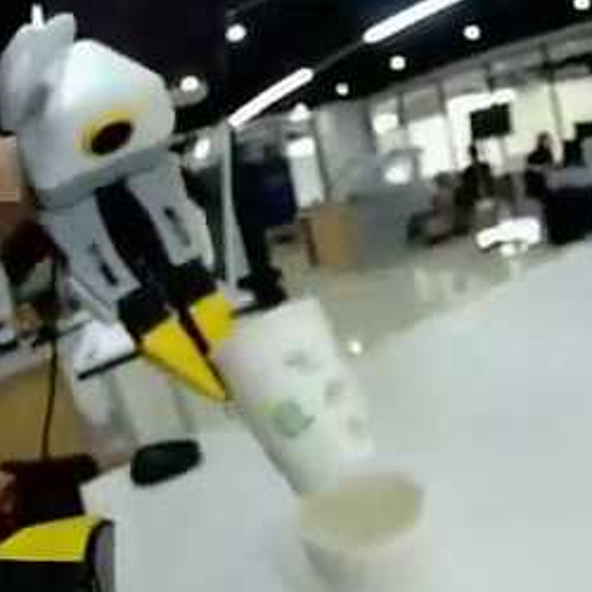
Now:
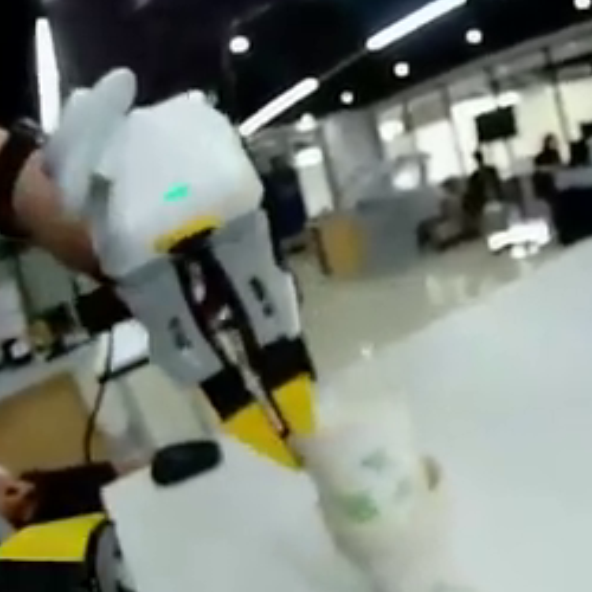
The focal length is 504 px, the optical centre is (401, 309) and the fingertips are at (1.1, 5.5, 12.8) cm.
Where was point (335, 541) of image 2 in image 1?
[313, 561]
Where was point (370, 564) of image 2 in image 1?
[348, 587]
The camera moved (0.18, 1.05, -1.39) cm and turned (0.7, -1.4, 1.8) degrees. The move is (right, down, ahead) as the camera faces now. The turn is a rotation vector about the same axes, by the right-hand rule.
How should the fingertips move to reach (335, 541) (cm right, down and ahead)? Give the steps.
Match in image 1: (313, 561)
Lens distortion: too large to triangulate
Depth by eye: about 25.8 cm
Right of the camera: about -3.7 cm
Down from the camera: about 12.9 cm
Offset = (right, down, depth) - fingertips = (-3.7, 12.9, 25.8) - (1.1, 5.5, 12.8) = (-4.8, 7.4, 13.0) cm
Is that point where the fingertips would close? no
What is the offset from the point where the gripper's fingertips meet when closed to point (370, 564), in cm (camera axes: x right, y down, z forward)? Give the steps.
Match in image 1: (348, 587)
Lens distortion: too large to triangulate
Depth by eye: about 25.2 cm
Right of the camera: about -1.7 cm
Down from the camera: about 14.1 cm
Offset = (right, down, depth) - fingertips = (-1.7, 14.1, 25.2) - (1.1, 5.5, 12.8) = (-2.8, 8.6, 12.4) cm
Is that point where the fingertips would close? no
